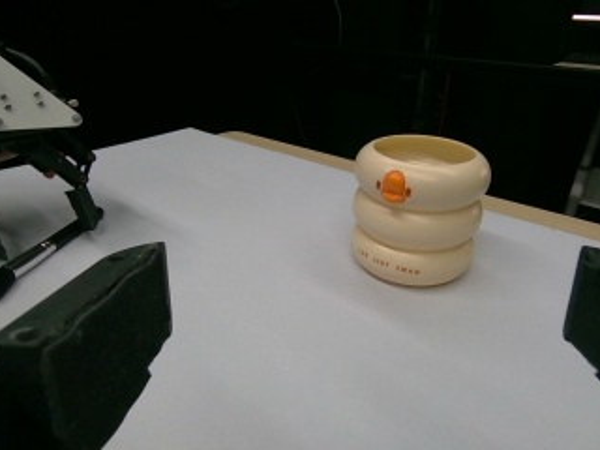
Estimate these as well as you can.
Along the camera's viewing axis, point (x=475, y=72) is 1039 mm out.
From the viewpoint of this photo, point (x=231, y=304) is 300 mm away.
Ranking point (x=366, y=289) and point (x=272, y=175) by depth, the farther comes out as point (x=272, y=175).
